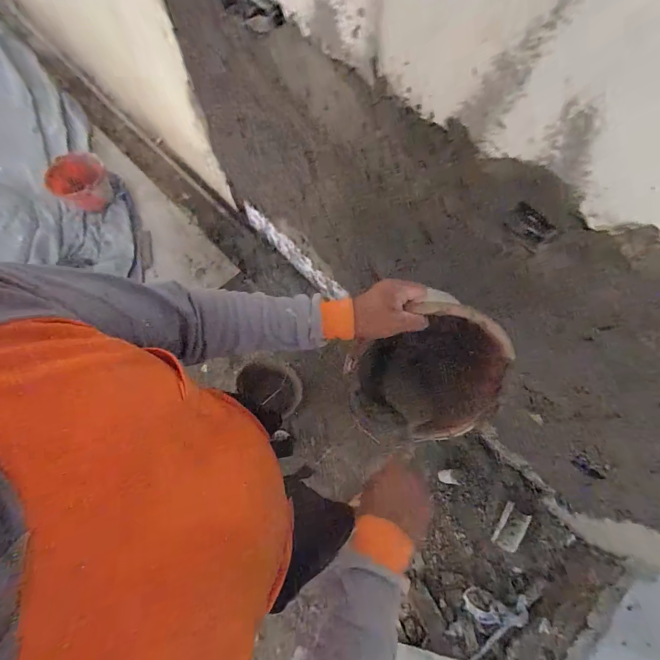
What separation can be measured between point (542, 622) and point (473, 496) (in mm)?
367

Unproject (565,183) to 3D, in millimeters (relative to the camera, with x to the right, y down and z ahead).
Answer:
(308, -192, 461)

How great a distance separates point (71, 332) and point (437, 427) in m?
0.490

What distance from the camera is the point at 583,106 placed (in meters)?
0.389

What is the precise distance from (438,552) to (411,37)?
4.602 feet

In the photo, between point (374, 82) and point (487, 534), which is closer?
point (374, 82)

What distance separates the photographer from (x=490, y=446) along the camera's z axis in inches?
48.30

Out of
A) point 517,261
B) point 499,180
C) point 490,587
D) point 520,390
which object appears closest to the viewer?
point 499,180

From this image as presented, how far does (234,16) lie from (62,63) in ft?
5.381

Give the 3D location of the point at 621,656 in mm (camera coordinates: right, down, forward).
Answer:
(701, 788, 848)

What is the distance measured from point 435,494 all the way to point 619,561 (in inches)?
20.86

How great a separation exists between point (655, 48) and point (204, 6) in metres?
0.803

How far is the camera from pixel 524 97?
431mm

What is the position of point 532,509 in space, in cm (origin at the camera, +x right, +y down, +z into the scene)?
(68.7, 61.1, 119.7)

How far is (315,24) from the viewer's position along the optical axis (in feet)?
1.956

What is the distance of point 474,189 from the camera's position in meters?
0.574

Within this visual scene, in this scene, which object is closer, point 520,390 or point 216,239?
point 520,390

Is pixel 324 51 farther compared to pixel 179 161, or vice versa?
pixel 179 161

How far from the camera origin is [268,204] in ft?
4.296

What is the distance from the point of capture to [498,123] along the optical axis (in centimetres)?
47.5

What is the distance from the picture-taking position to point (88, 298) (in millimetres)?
297

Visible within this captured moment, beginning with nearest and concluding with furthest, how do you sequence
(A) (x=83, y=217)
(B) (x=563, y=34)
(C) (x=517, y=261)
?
(B) (x=563, y=34)
(C) (x=517, y=261)
(A) (x=83, y=217)

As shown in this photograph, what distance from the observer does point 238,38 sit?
749mm
